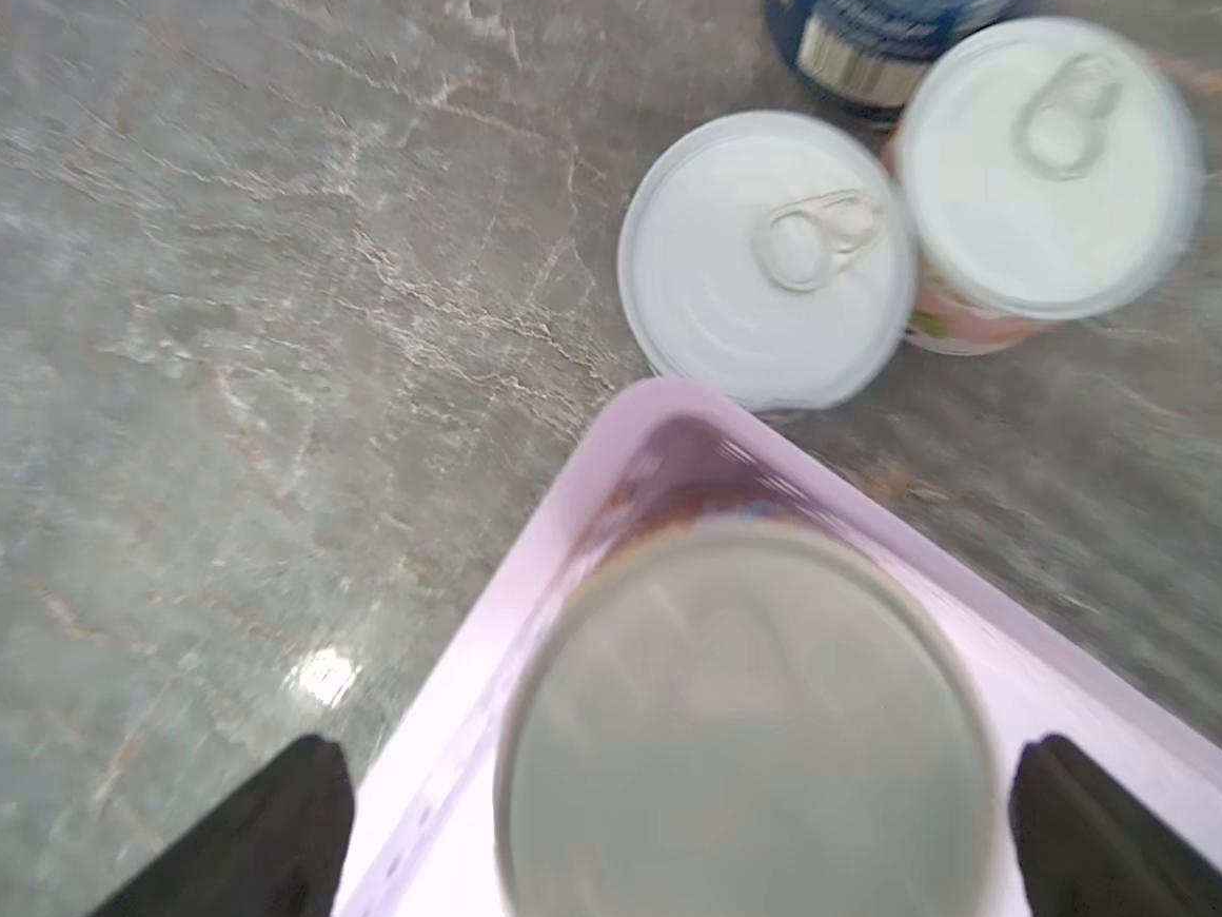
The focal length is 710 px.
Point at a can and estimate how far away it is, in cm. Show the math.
Position in the image: (1044, 152)
Endpoints: (1029, 18), (1062, 321)
Size in the image = √((1062 - 1029)² + (321 - 18)²) = 305 px
Actual size ≈ 7.1 cm
Depth = focal length · actual size / size in the image = 710 · 7.1 / 305 = 16.5 cm
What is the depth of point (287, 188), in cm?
24.0
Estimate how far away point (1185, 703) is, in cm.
22.3
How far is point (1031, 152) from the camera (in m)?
0.17
